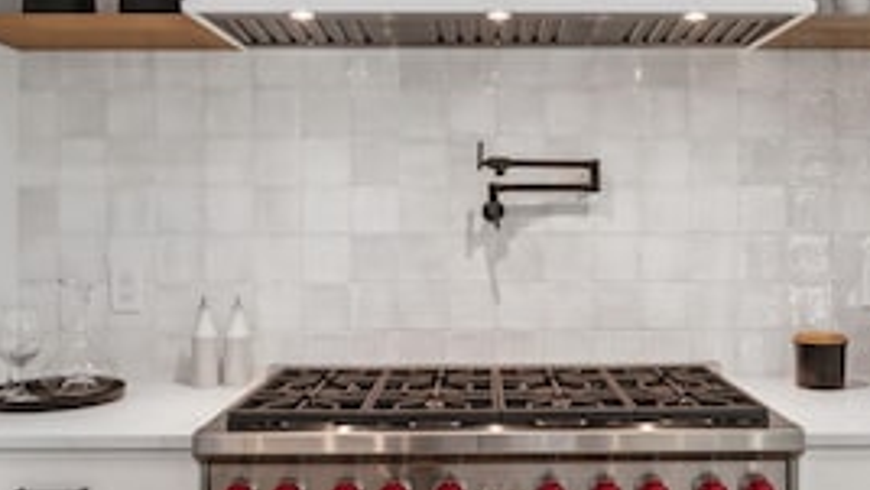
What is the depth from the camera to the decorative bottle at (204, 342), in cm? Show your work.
Edge pixels: (205, 296), (205, 387)
Real size across the line of sight ~ 24.2 cm
Size in pixels = 387 - 296 = 91 px
Focal length ~ 1050 px
Depth = focal length * real size / size in pixels = 1050 * 24.2 / 91 = 279.2 cm
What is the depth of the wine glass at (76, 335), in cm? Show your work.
Edge pixels: (78, 279), (78, 380)
Real size across the line of sight ~ 28.2 cm
Size in pixels = 380 - 279 = 101 px
Depth = focal length * real size / size in pixels = 1050 * 28.2 / 101 = 293.2 cm
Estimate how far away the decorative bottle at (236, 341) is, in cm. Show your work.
Edge pixels: (238, 295), (238, 387)
Real size across the line of sight ~ 24.7 cm
Size in pixels = 387 - 295 = 92 px
Depth = focal length * real size / size in pixels = 1050 * 24.7 / 92 = 281.9 cm
